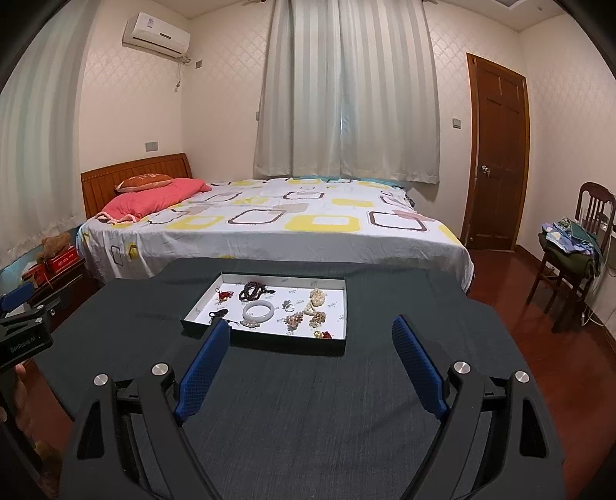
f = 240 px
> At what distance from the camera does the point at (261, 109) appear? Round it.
About 181 centimetres
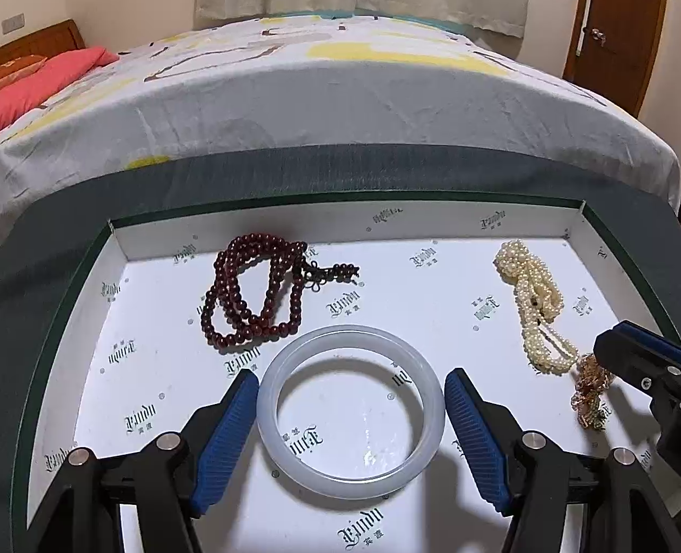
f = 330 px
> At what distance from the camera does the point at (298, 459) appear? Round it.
About 10 centimetres
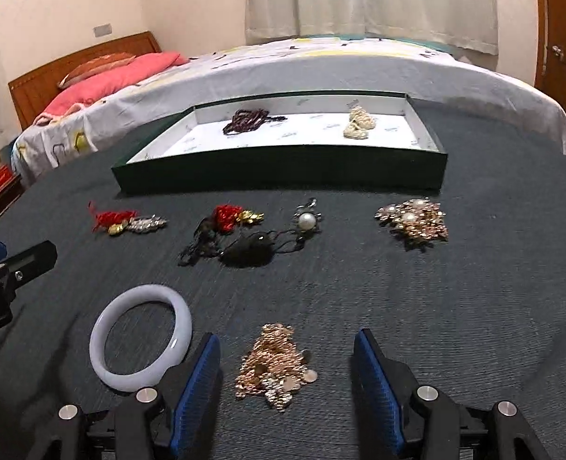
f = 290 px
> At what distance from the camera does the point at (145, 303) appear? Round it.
About 16 centimetres
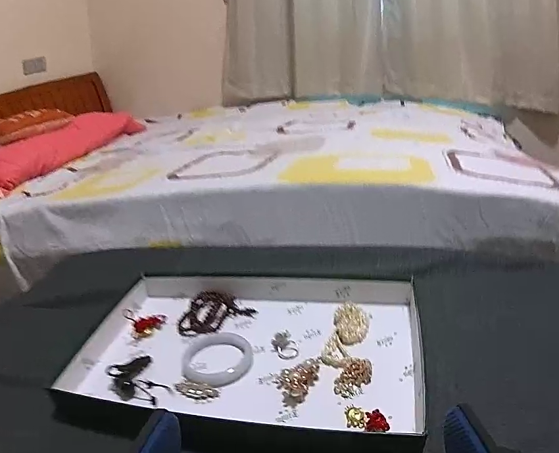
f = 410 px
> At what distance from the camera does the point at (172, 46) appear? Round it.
About 205 centimetres
